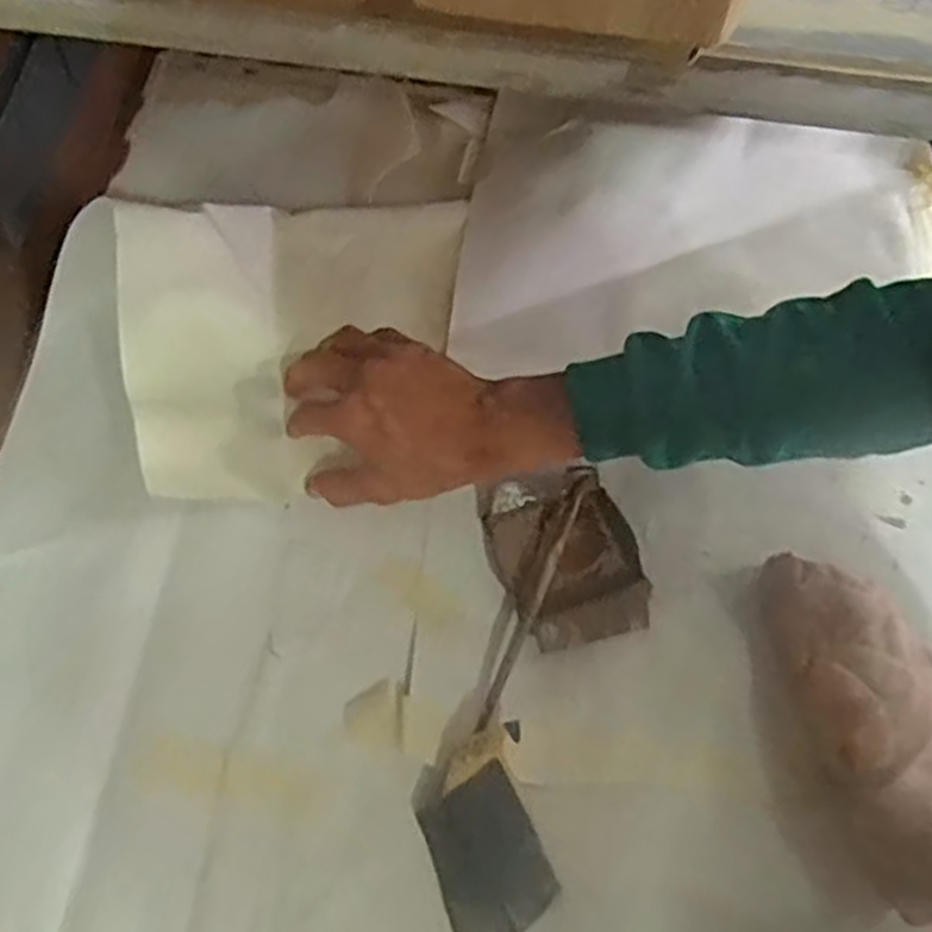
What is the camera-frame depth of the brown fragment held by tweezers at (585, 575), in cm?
50.3
